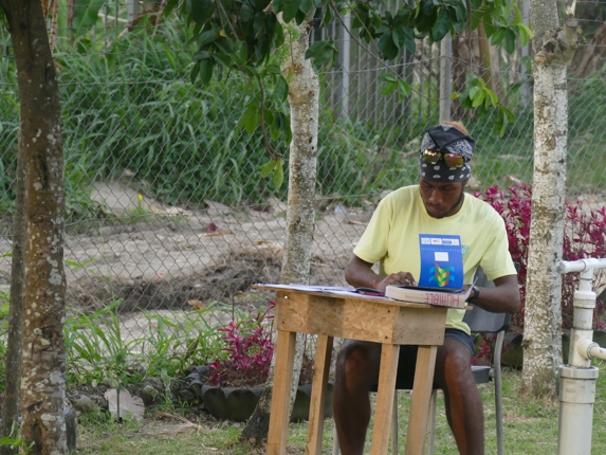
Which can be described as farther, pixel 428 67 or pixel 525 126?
pixel 525 126

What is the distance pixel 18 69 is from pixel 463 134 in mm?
2081

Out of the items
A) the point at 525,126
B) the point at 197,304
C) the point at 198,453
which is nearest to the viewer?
the point at 198,453

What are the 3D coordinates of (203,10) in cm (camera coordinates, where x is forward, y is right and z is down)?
(642, -32, -71)

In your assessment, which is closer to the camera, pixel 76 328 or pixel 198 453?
pixel 198 453

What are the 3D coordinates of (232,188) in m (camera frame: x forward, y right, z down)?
(17.67, -0.64, -0.35)

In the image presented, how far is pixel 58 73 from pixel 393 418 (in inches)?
359

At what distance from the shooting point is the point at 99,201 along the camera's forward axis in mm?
16579

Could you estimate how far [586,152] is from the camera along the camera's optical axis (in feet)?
64.4

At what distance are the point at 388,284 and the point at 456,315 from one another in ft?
2.57

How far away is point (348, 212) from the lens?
1825cm

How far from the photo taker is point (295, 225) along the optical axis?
29.9ft

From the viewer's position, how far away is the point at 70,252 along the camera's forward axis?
15.4m

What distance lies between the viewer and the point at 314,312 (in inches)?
278

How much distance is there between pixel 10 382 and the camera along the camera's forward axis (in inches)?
305

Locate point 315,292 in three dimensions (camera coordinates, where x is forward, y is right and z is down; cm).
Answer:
(688, 4, 23)

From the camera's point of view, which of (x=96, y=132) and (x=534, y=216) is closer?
(x=534, y=216)

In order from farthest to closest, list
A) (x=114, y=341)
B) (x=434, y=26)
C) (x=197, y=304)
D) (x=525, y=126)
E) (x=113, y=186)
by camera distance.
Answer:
(x=525, y=126), (x=113, y=186), (x=197, y=304), (x=114, y=341), (x=434, y=26)

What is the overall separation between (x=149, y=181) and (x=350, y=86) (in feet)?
6.92

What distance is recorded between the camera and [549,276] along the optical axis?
35.8 ft

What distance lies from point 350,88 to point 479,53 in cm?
769

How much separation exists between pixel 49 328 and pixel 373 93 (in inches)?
437

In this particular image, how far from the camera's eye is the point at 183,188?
1745 cm
